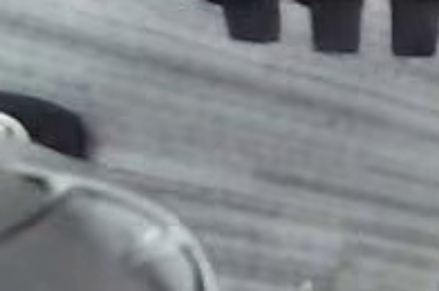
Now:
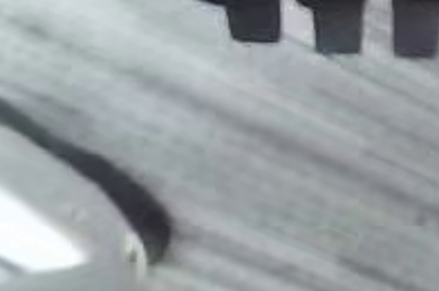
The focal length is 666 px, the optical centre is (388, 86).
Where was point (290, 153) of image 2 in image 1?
[181, 76]
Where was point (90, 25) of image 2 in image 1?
out of view
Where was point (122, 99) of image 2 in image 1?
out of view
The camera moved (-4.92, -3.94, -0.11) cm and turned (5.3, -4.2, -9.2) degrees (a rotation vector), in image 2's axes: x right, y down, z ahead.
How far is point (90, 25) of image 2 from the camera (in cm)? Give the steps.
Same point in image 1: out of view, so can't triangulate
Estimated depth ≈ 52.9 cm
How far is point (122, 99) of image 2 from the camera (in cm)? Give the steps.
Same point in image 1: out of view, so can't triangulate
Estimated depth ≈ 53.8 cm
